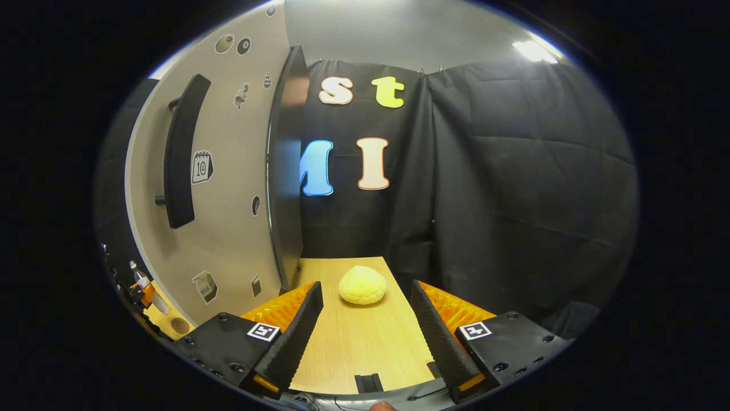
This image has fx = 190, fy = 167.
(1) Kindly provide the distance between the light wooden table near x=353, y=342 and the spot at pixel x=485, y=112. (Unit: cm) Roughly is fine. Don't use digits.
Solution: one hundred twenty-one centimetres
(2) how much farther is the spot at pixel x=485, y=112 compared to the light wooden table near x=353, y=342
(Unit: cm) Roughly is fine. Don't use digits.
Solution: thirty-two centimetres
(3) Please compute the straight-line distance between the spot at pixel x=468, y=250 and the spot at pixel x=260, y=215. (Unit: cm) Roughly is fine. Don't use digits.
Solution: ninety-three centimetres
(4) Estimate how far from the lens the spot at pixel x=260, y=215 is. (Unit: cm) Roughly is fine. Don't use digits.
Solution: thirty-four centimetres
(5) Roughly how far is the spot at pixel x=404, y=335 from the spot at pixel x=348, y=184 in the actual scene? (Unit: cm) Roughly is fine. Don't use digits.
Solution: seventy-six centimetres
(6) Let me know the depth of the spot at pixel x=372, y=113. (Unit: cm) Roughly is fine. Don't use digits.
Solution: ninety-one centimetres
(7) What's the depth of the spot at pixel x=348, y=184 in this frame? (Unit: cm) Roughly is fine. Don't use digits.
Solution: ninety centimetres
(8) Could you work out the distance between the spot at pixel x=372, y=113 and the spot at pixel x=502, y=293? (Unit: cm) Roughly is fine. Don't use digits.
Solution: one hundred thirty-one centimetres
